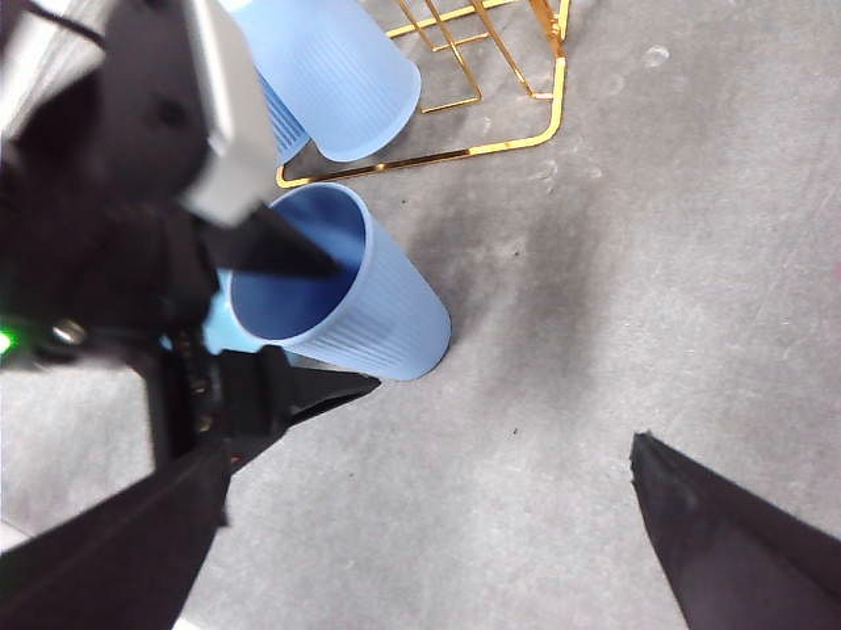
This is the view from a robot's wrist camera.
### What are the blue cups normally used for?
Holding drinks.

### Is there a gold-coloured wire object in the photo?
Yes, near the top.

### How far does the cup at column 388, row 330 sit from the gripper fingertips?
15.8 cm

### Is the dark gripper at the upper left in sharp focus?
No, it's blurry.

